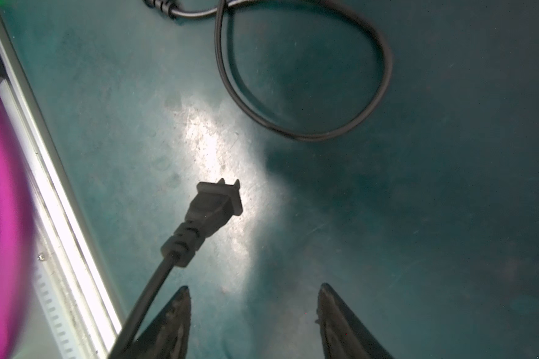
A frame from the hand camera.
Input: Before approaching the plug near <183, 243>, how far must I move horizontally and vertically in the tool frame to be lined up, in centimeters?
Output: left 2.9 centimeters / up 2.5 centimeters
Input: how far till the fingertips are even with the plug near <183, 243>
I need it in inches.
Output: ~0.2 inches
